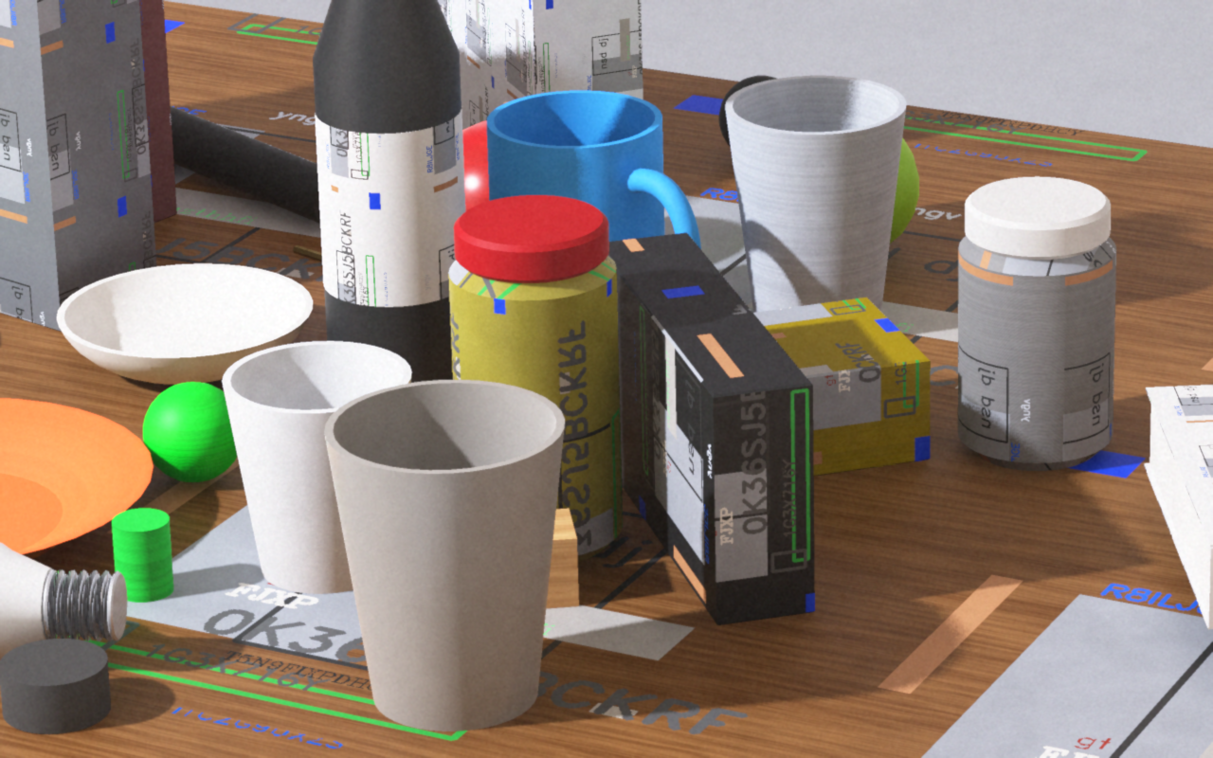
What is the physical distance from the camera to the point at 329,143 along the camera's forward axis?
1883 millimetres

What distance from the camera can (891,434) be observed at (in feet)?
6.001

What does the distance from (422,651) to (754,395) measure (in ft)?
0.520

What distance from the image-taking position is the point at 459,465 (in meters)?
1.659

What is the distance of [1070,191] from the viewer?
1817 mm

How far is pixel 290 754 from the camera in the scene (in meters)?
1.615

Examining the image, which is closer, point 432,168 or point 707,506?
point 707,506

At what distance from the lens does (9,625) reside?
1662 mm

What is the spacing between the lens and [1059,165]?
7.063 ft

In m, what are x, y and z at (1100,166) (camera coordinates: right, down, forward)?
(0.229, -0.099, 2.150)

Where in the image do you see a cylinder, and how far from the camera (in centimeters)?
(143,553), 172.6 centimeters

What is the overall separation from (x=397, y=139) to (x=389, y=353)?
15.0 centimetres

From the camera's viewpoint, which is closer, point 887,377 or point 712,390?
point 712,390

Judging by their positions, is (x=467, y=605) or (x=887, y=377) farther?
(x=887, y=377)

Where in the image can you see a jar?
[548, 335]

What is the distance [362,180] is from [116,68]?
15.7 centimetres

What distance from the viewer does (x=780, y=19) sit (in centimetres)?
476.1

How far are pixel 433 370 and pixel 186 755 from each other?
1.099 ft

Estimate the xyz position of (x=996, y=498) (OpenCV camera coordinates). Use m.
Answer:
(0.152, 0.047, 1.802)
